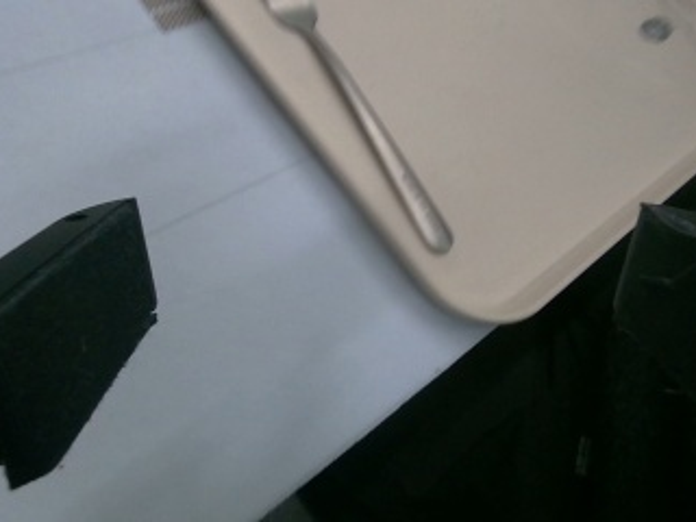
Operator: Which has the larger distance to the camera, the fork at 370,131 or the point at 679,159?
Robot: the point at 679,159
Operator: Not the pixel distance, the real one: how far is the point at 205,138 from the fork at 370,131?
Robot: 7.4 cm
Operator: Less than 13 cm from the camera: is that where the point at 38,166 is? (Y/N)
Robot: N
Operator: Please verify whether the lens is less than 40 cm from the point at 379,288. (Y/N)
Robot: Y
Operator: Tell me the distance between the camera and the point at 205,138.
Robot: 20.2 cm
